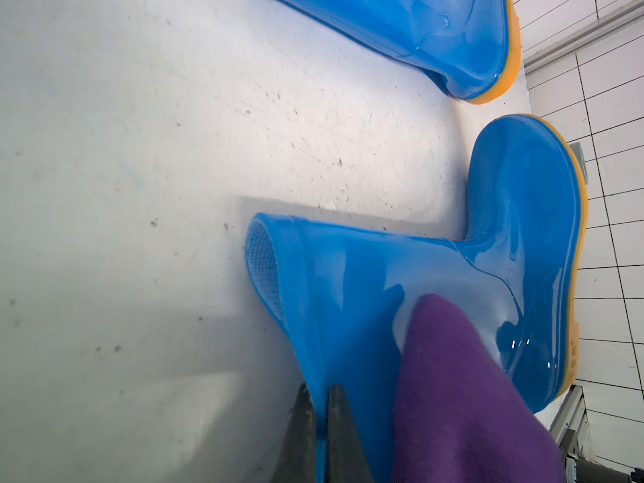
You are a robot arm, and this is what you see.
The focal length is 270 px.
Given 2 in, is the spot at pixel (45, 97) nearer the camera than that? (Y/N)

N

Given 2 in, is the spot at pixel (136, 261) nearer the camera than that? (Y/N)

N

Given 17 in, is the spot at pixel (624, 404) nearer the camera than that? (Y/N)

N

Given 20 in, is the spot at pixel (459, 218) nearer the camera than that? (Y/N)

Y

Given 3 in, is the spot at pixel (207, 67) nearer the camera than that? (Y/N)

N

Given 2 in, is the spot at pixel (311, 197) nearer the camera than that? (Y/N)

N

